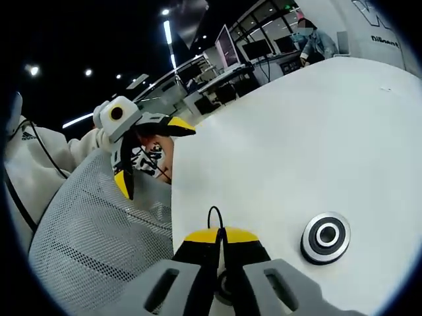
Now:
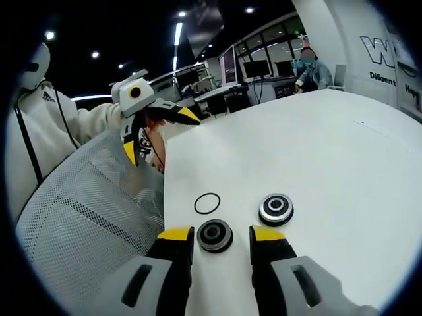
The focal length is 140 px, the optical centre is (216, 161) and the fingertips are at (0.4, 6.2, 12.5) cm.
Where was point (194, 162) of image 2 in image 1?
[203, 165]
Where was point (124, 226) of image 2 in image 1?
[126, 266]
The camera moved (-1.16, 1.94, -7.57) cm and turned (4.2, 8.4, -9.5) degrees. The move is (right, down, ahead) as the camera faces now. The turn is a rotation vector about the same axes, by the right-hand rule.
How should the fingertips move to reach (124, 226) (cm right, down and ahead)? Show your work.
In image 1: (126, 266)
Lens distortion: too large to triangulate
Depth ≈ 15.9 cm
Right of the camera ≈ -13.8 cm
Down from the camera ≈ 9.6 cm
Offset = (right, down, depth) - fingertips = (-13.8, 9.6, 15.9) - (0.4, 6.2, 12.5) = (-14.2, 3.4, 3.4) cm
Between the fingers? no
